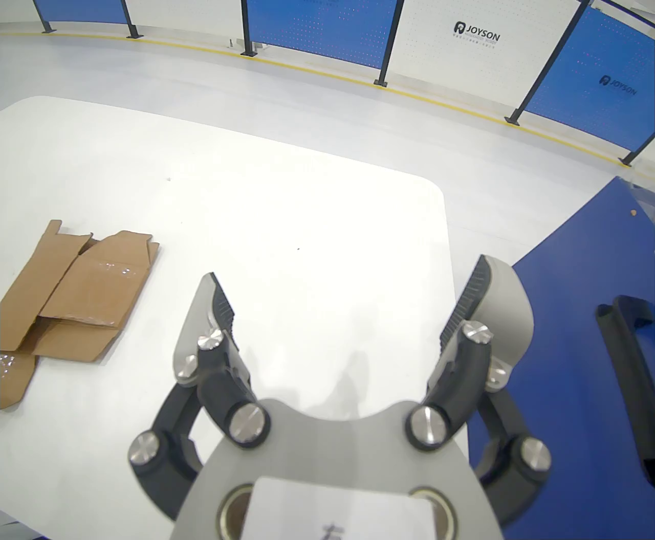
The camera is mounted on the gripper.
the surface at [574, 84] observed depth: 200.1 cm
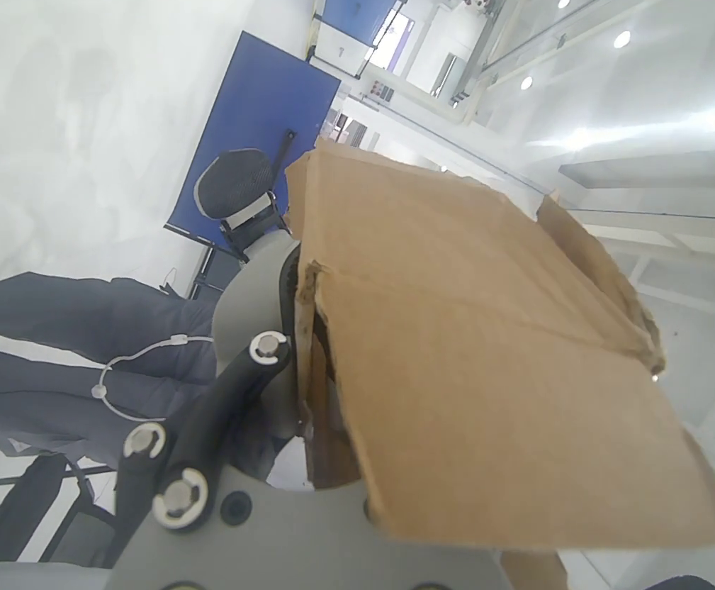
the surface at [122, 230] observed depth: 39.7 cm
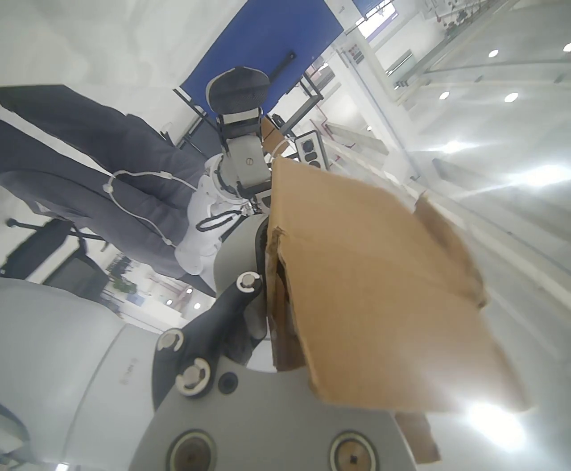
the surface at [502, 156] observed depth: 365.7 cm
